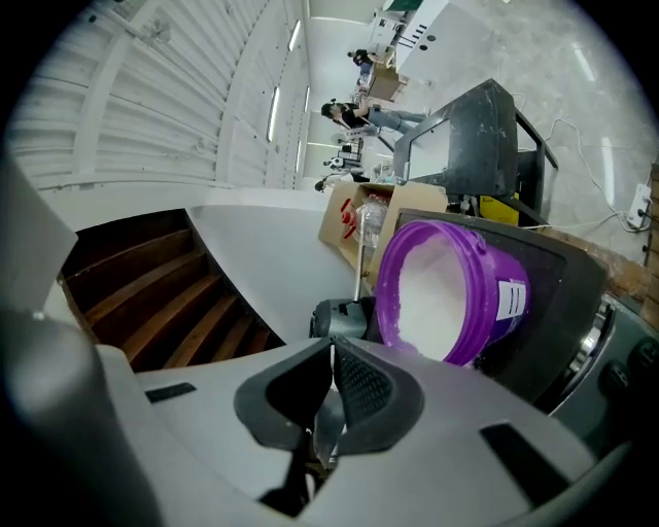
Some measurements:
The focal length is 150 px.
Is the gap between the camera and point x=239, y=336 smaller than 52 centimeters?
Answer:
No.
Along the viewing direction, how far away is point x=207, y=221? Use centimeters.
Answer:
Roughly 128.2 centimeters.
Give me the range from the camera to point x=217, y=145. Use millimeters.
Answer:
Roughly 1497 millimeters.
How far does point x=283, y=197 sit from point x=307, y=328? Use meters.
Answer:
Roughly 1.553 meters.
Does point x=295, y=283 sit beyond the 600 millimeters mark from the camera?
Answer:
Yes.
